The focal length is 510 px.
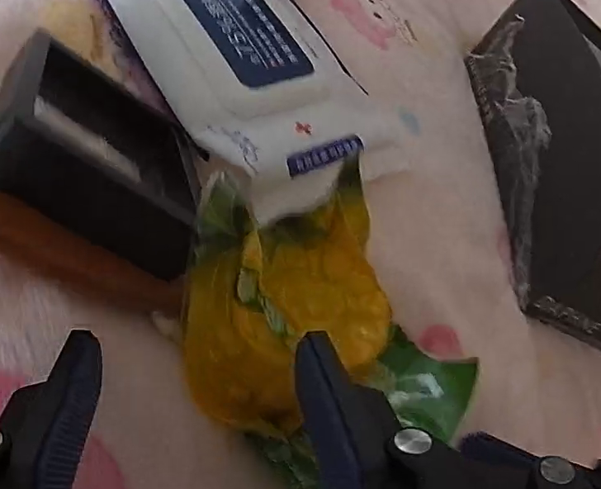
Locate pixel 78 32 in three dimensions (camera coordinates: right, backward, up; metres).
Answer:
(-0.085, -0.172, 0.084)

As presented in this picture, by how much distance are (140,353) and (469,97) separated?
300 millimetres

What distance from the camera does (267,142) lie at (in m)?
0.185

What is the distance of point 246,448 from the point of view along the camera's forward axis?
14.1 cm

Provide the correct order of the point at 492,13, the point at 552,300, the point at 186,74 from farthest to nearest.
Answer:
the point at 492,13
the point at 552,300
the point at 186,74

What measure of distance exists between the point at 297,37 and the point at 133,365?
16.7 centimetres

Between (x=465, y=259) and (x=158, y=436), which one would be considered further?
(x=465, y=259)

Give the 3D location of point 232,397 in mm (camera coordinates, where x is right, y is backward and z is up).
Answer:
(-18, -137, -43)

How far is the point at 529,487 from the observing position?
7.5 centimetres

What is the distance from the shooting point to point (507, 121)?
0.331m

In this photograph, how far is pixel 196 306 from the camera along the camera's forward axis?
13.5cm

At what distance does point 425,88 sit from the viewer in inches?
11.70

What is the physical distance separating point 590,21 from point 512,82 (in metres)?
0.130

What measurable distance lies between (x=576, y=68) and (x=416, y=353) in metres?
0.225

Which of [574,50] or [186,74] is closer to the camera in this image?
[186,74]

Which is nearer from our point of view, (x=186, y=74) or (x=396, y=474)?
(x=396, y=474)

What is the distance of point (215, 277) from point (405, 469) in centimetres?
7.4

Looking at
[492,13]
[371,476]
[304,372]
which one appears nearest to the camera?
[371,476]

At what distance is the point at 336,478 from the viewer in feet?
0.278

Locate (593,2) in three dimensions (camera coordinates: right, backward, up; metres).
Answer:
(0.523, -0.687, 0.385)

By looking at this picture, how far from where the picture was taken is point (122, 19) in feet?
0.596

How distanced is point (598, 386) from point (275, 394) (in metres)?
0.269

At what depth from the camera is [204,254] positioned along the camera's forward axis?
132mm
